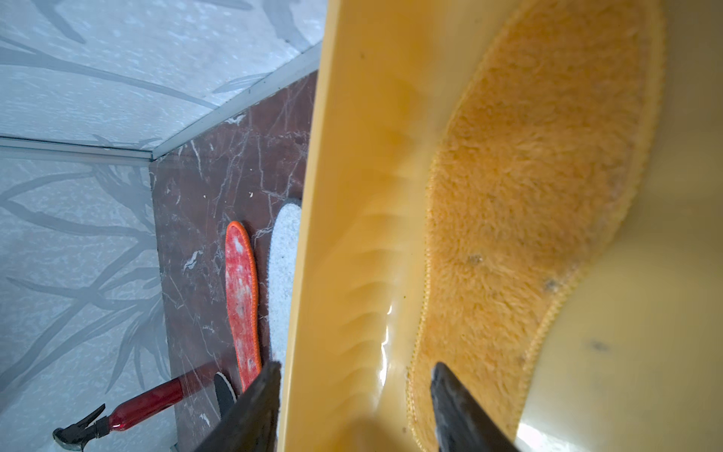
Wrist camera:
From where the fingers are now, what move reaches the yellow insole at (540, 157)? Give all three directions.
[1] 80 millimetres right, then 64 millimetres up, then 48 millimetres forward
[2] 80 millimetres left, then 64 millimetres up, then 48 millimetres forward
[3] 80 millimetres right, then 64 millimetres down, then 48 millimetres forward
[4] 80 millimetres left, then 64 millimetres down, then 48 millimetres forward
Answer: 1
